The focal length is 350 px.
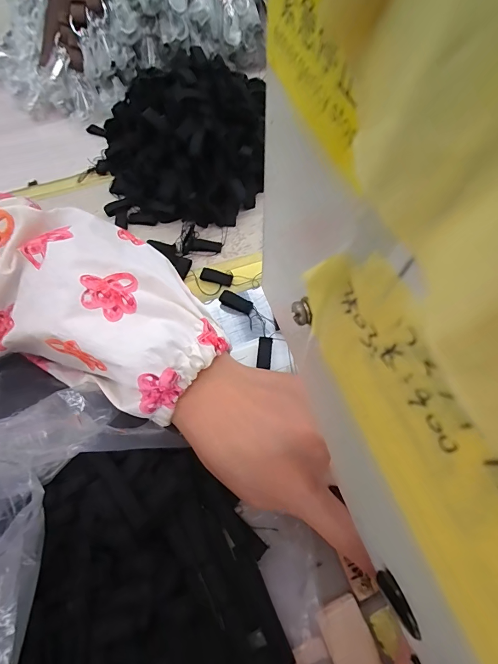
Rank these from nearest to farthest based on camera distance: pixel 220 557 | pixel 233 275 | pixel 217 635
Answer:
pixel 217 635 < pixel 220 557 < pixel 233 275

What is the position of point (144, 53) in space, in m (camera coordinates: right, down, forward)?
(-0.112, -0.299, 0.374)

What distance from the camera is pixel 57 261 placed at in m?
0.188

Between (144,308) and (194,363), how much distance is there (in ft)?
0.136

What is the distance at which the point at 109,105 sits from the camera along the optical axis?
1.184 feet

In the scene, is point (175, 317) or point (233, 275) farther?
point (233, 275)

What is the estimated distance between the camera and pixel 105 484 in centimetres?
18.5

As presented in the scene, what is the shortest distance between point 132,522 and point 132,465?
0.028 metres

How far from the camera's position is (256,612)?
0.580 feet

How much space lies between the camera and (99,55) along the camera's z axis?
1.169ft

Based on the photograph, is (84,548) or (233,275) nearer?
(84,548)

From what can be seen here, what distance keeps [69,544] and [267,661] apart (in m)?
0.110

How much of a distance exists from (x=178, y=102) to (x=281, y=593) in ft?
1.133

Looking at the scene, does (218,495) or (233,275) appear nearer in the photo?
(218,495)

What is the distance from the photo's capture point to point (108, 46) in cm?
35.3

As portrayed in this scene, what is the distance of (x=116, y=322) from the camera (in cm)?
18.2

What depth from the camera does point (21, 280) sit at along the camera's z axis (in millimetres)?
202

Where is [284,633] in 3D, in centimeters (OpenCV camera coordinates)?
(1.7, 15.0, 17.3)

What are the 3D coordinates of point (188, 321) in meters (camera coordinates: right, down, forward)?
(-0.033, -0.006, 0.192)

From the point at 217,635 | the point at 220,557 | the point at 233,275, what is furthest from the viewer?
the point at 233,275

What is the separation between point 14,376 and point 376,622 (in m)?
0.271

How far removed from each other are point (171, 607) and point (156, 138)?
33.8cm

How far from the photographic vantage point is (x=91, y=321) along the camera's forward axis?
17.8 centimetres
